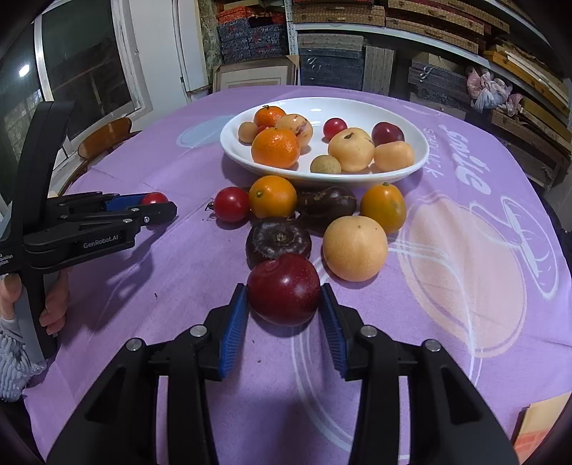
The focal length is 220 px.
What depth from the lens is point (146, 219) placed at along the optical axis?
0.16 m

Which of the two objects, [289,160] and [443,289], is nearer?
[443,289]

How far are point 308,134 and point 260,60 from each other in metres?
1.33

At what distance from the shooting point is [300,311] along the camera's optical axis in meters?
0.10

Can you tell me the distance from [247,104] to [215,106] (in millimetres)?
101

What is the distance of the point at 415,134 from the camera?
224 millimetres

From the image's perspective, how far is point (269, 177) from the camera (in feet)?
0.54

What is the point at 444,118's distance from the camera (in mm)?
384

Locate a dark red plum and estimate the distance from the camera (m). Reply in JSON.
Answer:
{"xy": [284, 289], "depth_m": 0.103}

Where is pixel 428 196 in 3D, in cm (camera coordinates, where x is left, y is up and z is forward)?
(-15.2, 4.0, 19.0)

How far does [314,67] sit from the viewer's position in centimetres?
103.8

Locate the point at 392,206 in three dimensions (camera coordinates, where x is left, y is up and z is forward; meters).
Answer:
(-0.080, 0.021, 0.143)

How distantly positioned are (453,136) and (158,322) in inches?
21.18

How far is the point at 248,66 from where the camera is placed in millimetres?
1118

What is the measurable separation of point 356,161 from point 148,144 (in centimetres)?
41.4

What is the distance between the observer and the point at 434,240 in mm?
154

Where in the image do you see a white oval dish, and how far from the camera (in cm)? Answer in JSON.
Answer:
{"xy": [357, 108], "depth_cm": 30.1}

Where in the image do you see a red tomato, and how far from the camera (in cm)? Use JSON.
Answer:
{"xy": [231, 204], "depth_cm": 17.2}

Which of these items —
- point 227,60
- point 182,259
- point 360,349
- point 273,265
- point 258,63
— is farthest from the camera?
point 227,60
